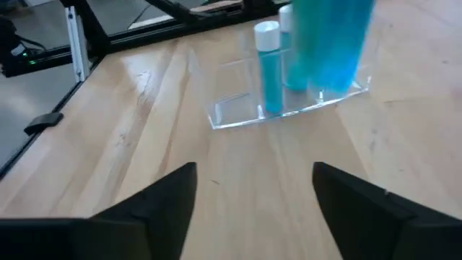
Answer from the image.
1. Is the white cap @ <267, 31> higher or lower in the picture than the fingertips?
Higher.
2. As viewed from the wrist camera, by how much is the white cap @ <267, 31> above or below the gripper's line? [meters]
Up: 0.066 metres.
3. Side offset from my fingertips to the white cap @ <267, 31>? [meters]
Right: 0.020 metres.
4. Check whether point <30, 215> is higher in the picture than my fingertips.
No.
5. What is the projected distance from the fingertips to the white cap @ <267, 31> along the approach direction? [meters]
0.124 metres.
